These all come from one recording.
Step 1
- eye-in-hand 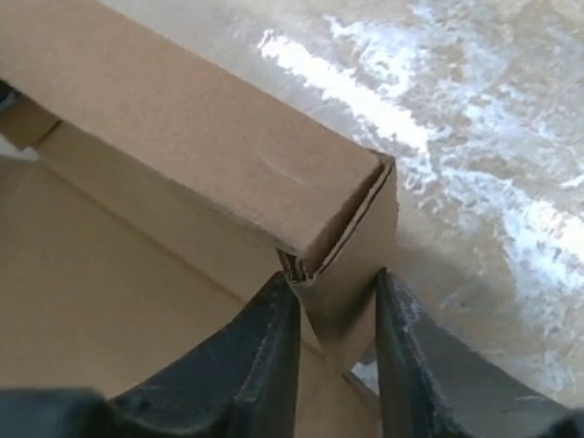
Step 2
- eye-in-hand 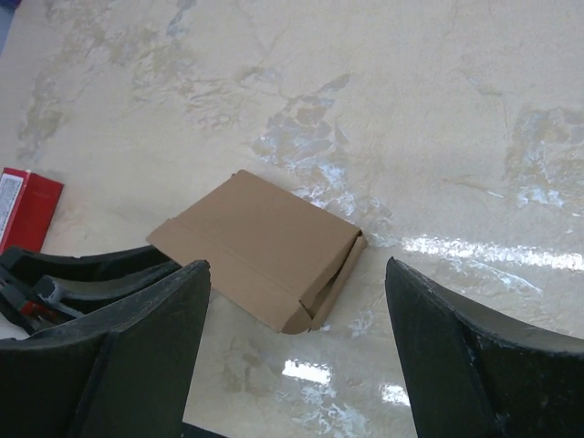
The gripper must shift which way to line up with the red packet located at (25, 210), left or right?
left

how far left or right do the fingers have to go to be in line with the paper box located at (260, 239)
left by 28 mm

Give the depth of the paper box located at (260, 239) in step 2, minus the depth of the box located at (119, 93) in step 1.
146 mm

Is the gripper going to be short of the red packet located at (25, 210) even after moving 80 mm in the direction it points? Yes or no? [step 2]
yes

